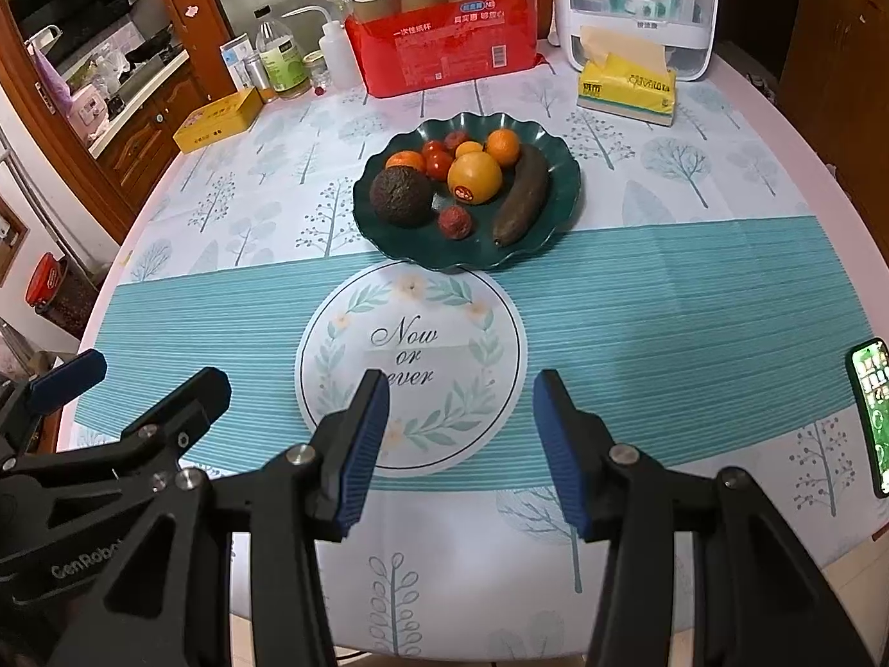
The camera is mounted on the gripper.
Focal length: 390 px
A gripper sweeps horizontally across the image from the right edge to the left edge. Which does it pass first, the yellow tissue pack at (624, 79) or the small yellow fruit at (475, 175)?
the yellow tissue pack
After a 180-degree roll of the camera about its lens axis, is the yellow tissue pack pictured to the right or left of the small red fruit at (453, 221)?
left
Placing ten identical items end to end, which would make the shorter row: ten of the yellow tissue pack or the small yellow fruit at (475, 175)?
the small yellow fruit
